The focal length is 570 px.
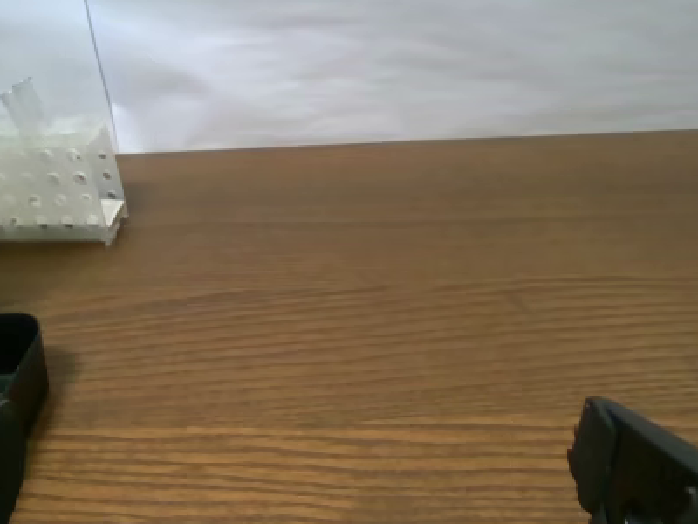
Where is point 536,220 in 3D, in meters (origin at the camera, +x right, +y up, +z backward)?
(0.154, 0.034, -0.488)

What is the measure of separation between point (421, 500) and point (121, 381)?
0.184 metres

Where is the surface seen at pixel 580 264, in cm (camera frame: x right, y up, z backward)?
(16.8, -0.2, -43.4)

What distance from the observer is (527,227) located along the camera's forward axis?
47.7cm

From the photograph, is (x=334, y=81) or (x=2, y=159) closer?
(x=2, y=159)

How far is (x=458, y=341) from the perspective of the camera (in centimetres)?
36.4

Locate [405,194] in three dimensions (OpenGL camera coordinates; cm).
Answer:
(5.1, 6.1, -52.8)

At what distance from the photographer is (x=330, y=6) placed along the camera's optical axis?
554 mm

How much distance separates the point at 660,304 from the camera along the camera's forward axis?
15.58 inches

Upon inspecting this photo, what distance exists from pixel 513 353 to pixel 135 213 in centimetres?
34.0

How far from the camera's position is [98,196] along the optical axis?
455 mm

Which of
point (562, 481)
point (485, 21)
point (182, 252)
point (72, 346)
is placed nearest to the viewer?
point (562, 481)

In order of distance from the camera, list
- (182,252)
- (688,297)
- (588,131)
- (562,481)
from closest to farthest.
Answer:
(562,481), (688,297), (182,252), (588,131)

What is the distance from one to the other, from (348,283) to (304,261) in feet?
0.148

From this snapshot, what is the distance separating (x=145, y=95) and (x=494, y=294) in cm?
41.2

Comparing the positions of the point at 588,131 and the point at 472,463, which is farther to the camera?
the point at 588,131

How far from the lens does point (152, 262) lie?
0.436 metres

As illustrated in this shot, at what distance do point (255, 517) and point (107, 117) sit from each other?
0.481m

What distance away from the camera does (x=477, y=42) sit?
0.582 meters

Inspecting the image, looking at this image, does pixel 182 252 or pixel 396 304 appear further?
pixel 182 252

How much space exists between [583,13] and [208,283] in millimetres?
447

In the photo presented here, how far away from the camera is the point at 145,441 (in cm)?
29.5

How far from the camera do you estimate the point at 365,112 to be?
2.019 feet
